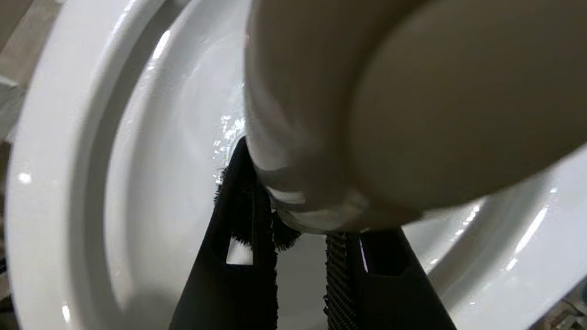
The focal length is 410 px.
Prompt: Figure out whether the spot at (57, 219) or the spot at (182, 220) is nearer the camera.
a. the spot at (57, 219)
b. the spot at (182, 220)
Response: a

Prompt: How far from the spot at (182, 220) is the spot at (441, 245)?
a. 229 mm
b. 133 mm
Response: a

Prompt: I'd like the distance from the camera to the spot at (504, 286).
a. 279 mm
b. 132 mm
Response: a

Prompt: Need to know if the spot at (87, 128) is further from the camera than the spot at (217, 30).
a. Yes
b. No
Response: b

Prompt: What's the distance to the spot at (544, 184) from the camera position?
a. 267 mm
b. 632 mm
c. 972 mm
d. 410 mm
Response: a

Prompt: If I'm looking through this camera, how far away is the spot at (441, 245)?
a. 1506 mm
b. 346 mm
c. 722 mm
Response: b

